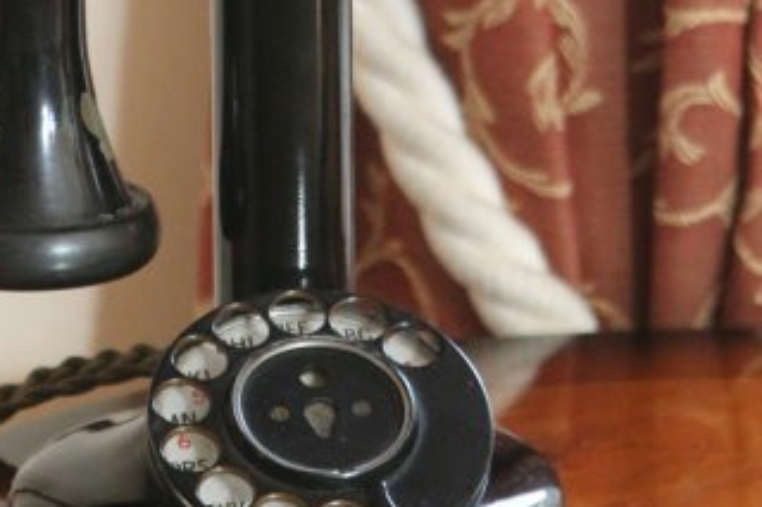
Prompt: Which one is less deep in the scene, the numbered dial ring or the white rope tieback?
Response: The numbered dial ring

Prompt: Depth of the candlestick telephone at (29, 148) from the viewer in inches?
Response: 30.6 inches

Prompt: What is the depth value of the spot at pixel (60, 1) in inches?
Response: 30.8 inches

